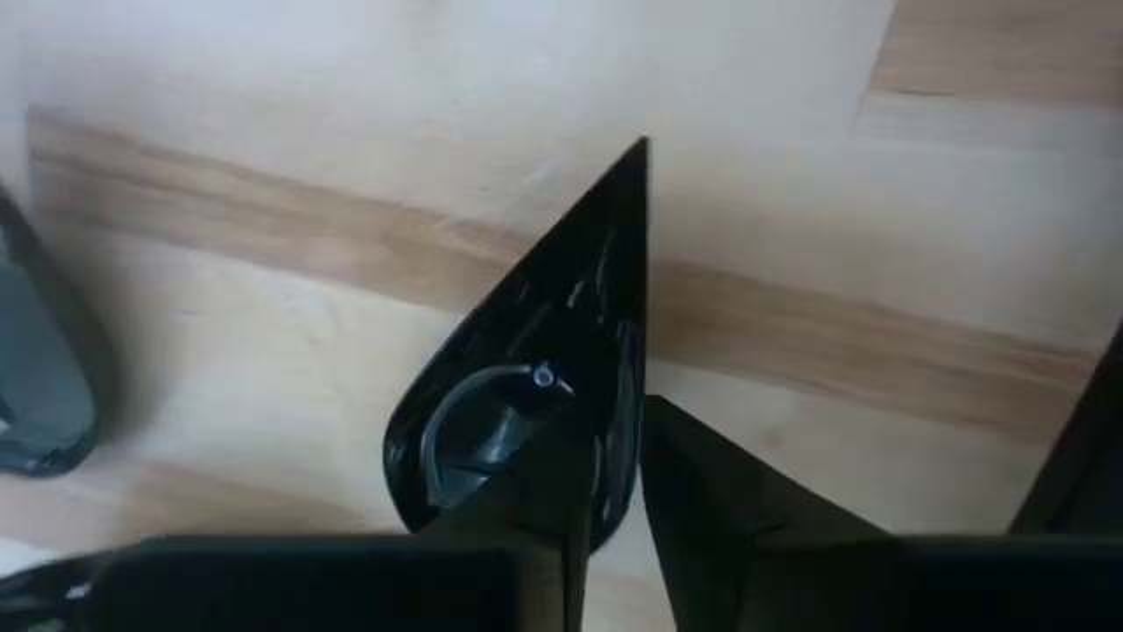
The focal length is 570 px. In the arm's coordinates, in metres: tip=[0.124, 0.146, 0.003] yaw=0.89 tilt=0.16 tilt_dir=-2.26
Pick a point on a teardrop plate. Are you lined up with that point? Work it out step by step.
Teardrop plate: pixel (525, 380)
Going straight down, the gripper lands at: (616, 419)
Gap right in the image: about -0.015 m
Gap up in the image: about 0.012 m
Image right, in the arm's axes = (cos(yaw), sin(yaw)) = (cos(0.89), sin(0.89)) = (0.629, 0.777)
Image up, in the arm's axes = (-sin(yaw), cos(yaw)) = (-0.777, 0.629)
Move = gap right * image right + gap up * image up = -0.015 * (0.629, 0.777) + 0.012 * (-0.777, 0.629) = (-0.019, -0.004) m
Target = tip + move = (0.124, 0.146) + (-0.019, -0.004) = (0.105, 0.142) m
Length of the move = sqrt((-0.019)^2 + (-0.004)^2) = 0.019 m
Lined up (within 0.02 m)? 0.019 < 0.02, so yes
